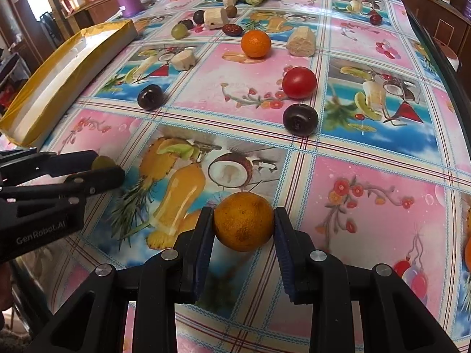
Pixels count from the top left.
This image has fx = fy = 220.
**Question:** If the red tomato at pixel column 299, row 82 and the green grape at pixel column 179, row 31 got mixed up and traded places, where would the red tomato at pixel column 299, row 82 sit relative to the green grape at pixel column 179, row 31 afterward, left or right?
[A] left [B] right
**Answer:** A

**Question:** Suppose a depth sensor read the orange at pixel column 243, row 222 as exactly as far away as the green grape at pixel column 179, row 31, and the reading for the green grape at pixel column 179, row 31 was accurate. Was the reading for the orange at pixel column 243, row 222 too high or too low?
[A] too low [B] too high
**Answer:** B

**Question:** If fog creeps into the image from the top edge, which of the green grape at pixel column 179, row 31 or the orange at pixel column 243, row 222 is swallowed first?
[A] the green grape [B] the orange
**Answer:** A

**Question:** A gripper starting at the camera moves straight at a fixed speed. Which of the red tomato at pixel column 299, row 82 or the green grape at pixel column 179, row 31 takes less time to reach?
[A] the red tomato [B] the green grape
**Answer:** A

**Question:** A gripper sweeps horizontally across the image from the right edge to the left edge. Which does it pass first, the green grape at pixel column 179, row 31 or the red tomato at pixel column 299, row 82?
[A] the green grape [B] the red tomato
**Answer:** B

**Question:** Reading the picture as a north-up map, is the orange at pixel column 243, row 222 further north than the green grape at pixel column 179, row 31?
[A] no [B] yes
**Answer:** A

